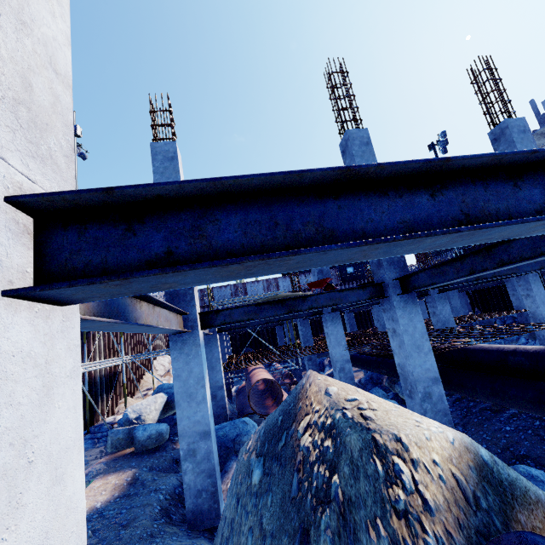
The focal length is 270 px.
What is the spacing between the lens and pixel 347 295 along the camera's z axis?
650 cm

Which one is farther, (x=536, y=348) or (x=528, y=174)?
(x=536, y=348)

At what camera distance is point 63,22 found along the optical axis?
1.68m

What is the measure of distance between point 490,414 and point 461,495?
7628mm

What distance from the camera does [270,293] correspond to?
14.3 meters

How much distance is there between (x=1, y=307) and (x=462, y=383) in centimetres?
915

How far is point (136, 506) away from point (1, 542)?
6.12 meters

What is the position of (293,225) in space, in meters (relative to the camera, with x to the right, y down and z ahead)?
(0.10, -0.22, 1.29)

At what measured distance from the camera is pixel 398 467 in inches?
84.1

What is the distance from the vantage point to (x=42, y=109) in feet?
4.36

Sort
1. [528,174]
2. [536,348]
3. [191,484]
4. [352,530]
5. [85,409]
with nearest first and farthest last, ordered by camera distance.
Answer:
[528,174], [352,530], [191,484], [536,348], [85,409]

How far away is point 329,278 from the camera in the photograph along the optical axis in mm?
8648

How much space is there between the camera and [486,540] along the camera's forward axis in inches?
76.4

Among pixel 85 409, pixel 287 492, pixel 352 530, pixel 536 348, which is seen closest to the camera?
pixel 352 530

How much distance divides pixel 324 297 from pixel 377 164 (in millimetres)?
5336

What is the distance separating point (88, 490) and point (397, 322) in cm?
813

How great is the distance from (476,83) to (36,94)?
480 inches

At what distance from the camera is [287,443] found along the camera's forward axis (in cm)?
303

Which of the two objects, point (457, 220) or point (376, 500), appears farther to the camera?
point (376, 500)

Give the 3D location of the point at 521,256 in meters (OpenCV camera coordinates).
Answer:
(3.37, -0.21, 3.69)

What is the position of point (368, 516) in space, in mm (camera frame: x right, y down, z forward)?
(707, 1799, 2010)

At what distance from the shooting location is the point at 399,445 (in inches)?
88.1

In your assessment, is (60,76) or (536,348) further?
(536,348)
